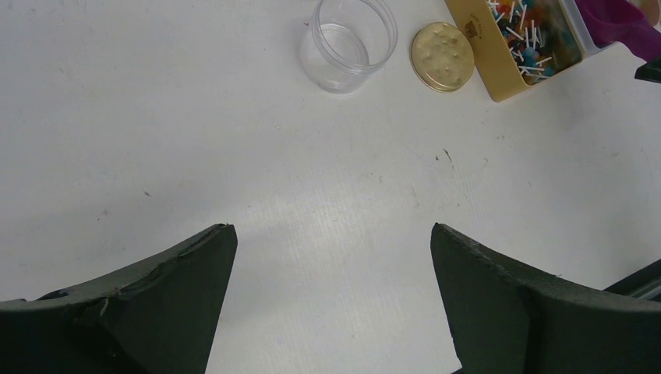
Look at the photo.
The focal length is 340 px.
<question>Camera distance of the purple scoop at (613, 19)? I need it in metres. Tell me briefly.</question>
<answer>Along the camera's viewing axis, the purple scoop at (613, 19) is 0.382 metres out.</answer>
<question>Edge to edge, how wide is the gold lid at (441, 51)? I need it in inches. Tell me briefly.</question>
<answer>The gold lid at (441, 51) measures 3.2 inches across.</answer>
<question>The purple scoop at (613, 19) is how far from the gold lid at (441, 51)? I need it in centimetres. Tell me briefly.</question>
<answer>From the gold lid at (441, 51) to the purple scoop at (613, 19) it is 19.7 centimetres.</answer>
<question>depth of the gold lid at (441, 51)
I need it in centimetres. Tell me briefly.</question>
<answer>Measured from the camera, the gold lid at (441, 51) is 39.7 centimetres away.</answer>
